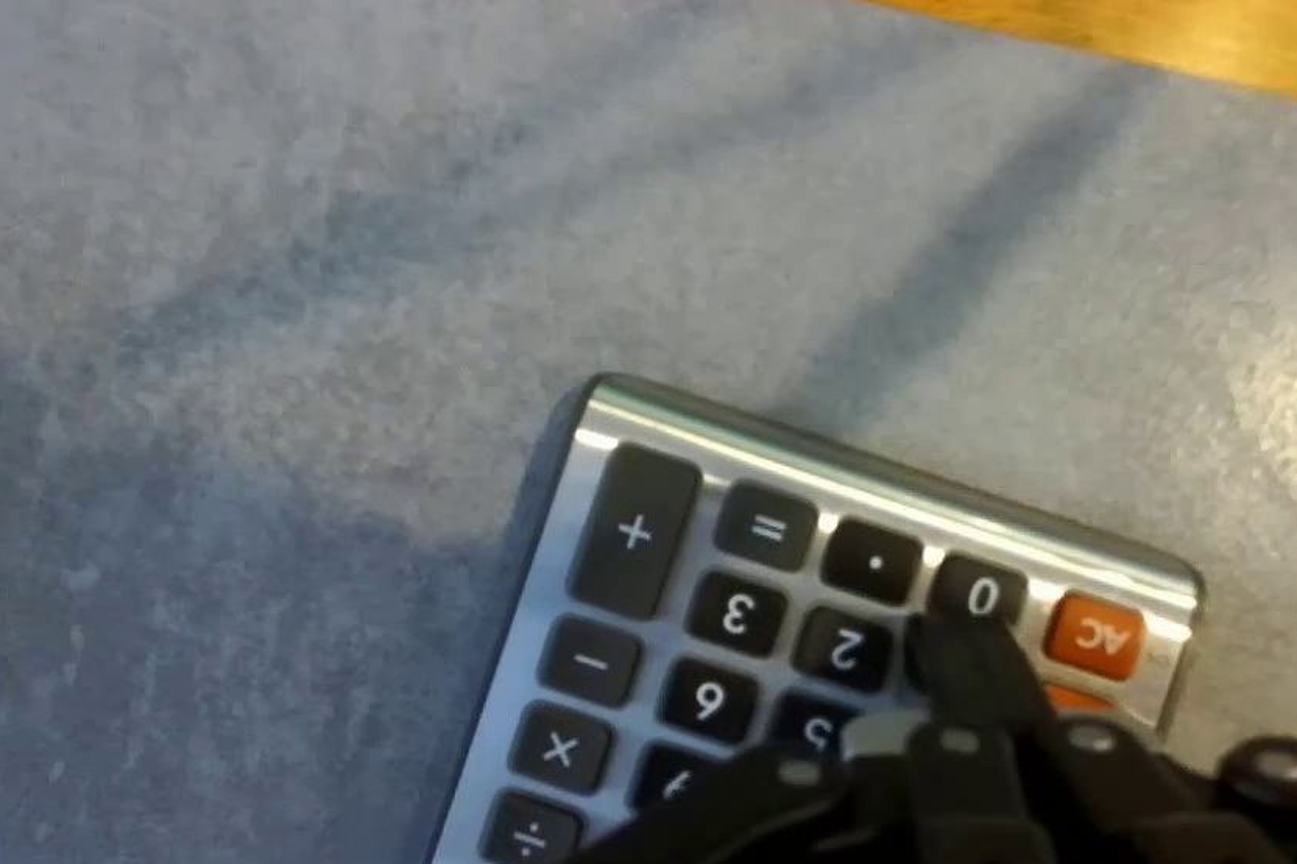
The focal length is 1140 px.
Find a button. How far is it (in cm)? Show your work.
Pixel: (710, 696)
Edges: (667, 687), (752, 716)
Size in the image = √((752 − 667)² + (716 − 687)²) = 90 px
Real size ≈ 1.4 cm
Distance = focal length × real size / size in the image = 1140 × 1.4 / 90 = 17.7 cm
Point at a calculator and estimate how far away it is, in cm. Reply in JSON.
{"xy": [788, 629], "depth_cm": 17.7}
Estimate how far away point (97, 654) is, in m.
0.190
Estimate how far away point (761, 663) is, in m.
0.177
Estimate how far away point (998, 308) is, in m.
0.187
